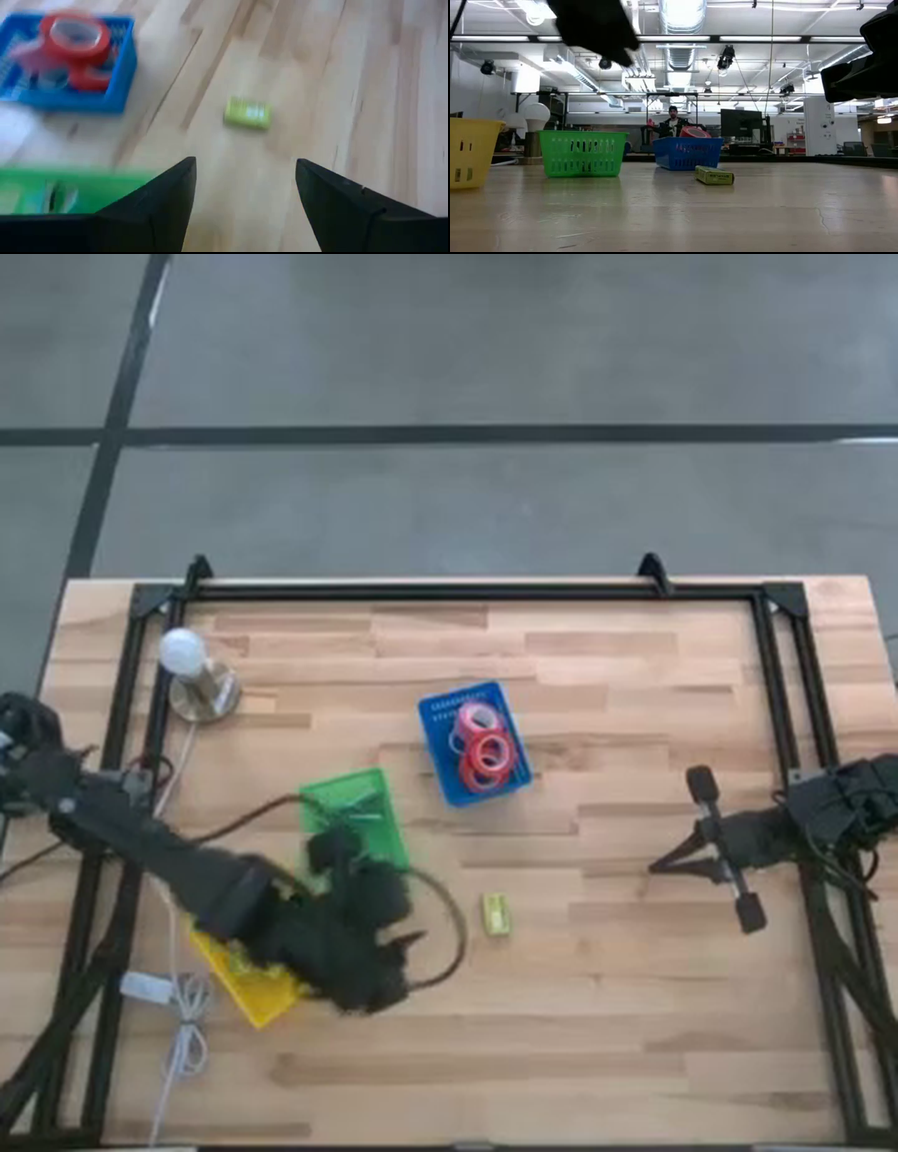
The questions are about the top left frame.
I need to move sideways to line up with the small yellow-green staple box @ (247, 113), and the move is 1.3 cm to the right.
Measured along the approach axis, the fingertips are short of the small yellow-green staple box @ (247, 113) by 14.3 cm.
